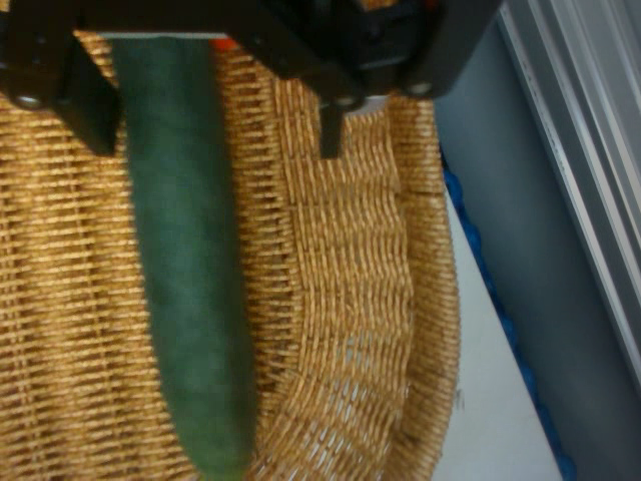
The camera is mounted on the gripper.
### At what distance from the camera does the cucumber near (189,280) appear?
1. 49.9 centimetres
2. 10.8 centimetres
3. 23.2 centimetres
3.

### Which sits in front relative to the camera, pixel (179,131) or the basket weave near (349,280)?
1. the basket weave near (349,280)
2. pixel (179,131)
2.

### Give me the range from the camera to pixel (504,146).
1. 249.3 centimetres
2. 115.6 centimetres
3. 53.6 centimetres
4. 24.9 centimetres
3.

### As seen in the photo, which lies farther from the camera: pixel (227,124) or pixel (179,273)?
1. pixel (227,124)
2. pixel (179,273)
1.

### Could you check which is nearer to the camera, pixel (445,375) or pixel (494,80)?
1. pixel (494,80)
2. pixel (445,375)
2.

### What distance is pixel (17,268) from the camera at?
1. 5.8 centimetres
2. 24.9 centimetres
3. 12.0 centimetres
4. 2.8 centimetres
2.

